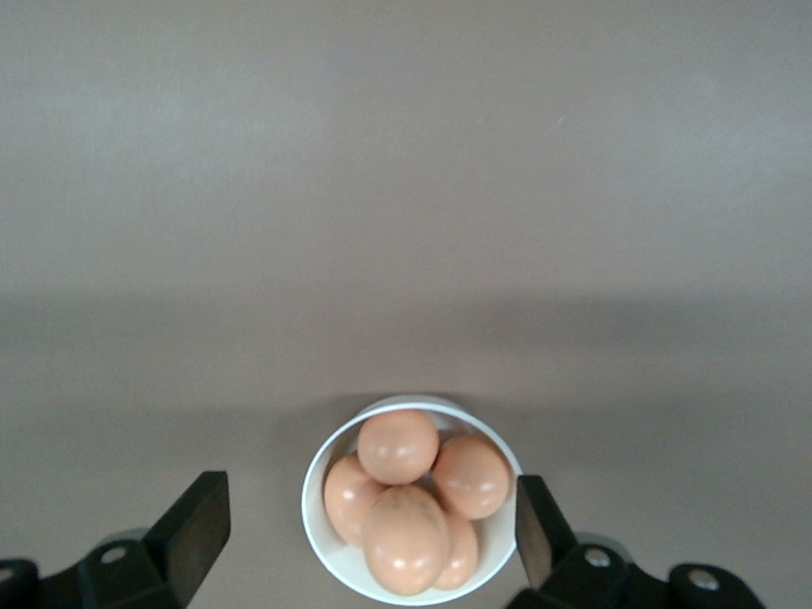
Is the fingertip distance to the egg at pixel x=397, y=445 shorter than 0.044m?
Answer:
no
